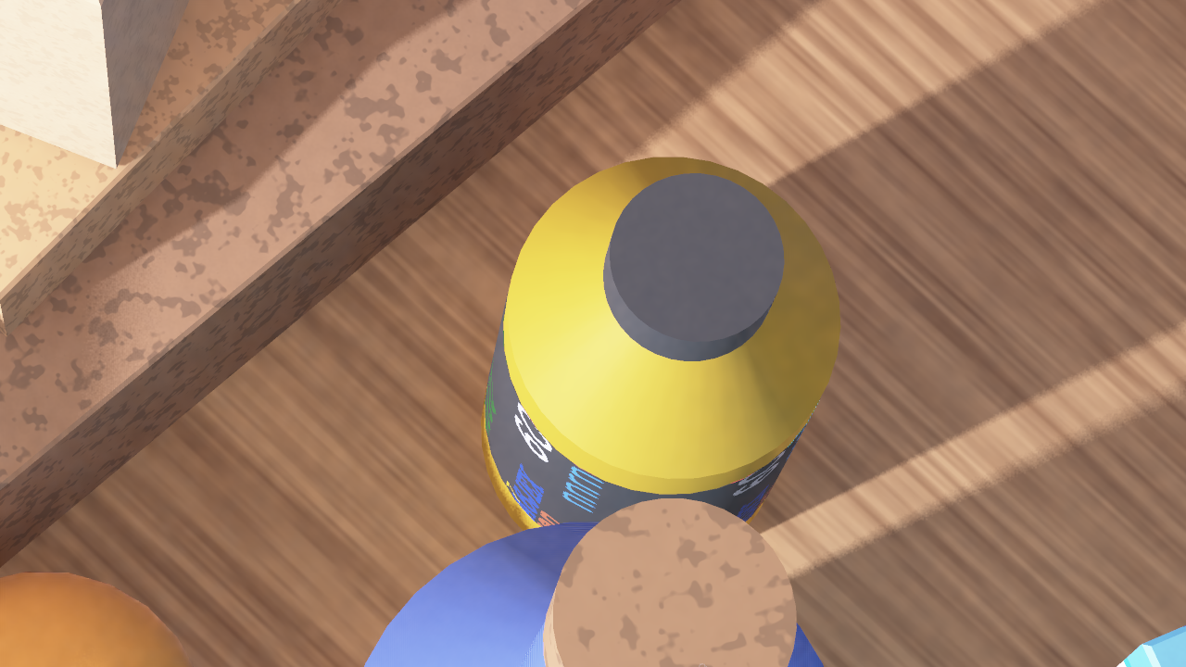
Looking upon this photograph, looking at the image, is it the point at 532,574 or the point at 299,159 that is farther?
the point at 299,159

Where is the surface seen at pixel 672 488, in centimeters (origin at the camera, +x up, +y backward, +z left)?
(-2.8, -73.8, -1.4)

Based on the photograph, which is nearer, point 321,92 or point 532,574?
point 532,574

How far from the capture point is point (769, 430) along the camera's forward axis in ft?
2.395

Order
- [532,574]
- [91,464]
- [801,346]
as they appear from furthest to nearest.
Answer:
[91,464]
[801,346]
[532,574]

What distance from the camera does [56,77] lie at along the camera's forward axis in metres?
0.701

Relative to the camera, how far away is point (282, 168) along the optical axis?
2.525 feet

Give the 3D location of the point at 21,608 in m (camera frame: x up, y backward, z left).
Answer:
(-0.050, -0.749, 0.104)

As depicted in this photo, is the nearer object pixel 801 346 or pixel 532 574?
pixel 532 574

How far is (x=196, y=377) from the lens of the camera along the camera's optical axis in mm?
795

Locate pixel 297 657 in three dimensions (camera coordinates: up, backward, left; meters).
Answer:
(-0.063, -0.803, 0.058)

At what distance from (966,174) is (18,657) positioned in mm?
224

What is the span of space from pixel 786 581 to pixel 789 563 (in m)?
0.311

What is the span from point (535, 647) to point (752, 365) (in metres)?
0.187

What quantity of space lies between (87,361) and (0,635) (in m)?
0.053

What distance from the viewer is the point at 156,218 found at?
0.765 m

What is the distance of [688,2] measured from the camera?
84.6cm

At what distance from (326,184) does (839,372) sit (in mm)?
120

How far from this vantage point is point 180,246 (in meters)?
0.764

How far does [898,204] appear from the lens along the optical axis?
838 millimetres

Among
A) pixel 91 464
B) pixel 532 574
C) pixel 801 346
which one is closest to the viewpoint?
pixel 532 574

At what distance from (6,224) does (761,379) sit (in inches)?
5.42

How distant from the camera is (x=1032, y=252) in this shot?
0.837 metres
